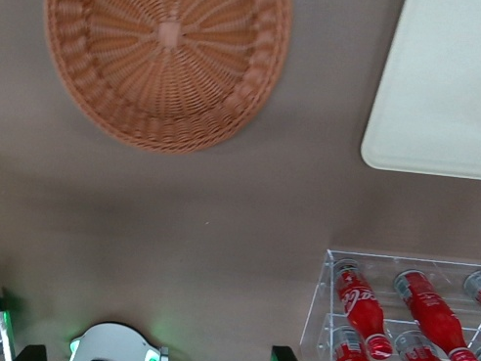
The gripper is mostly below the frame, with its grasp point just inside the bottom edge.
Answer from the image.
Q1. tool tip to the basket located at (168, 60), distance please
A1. roughly 0.443 m

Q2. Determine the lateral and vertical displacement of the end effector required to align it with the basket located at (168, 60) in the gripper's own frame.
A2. left: 0.015 m / up: 0.219 m

